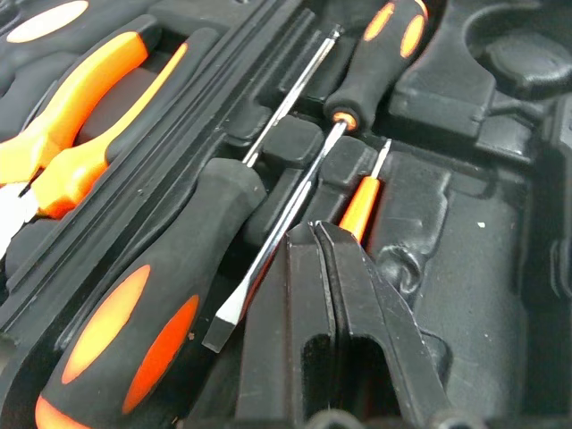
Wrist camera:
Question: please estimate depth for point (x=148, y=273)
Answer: 9.2 cm.

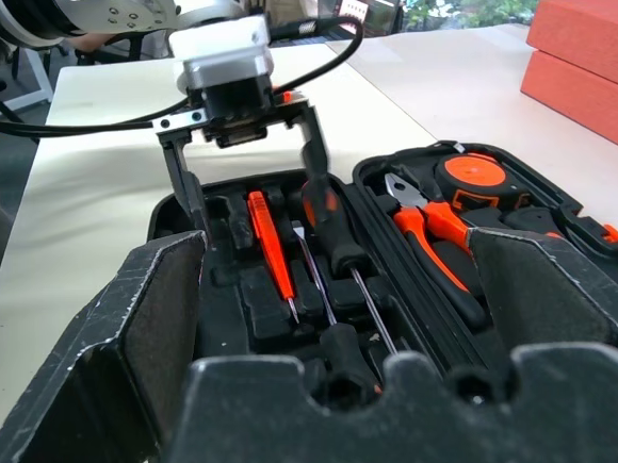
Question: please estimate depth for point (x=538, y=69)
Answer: 49.3 cm.

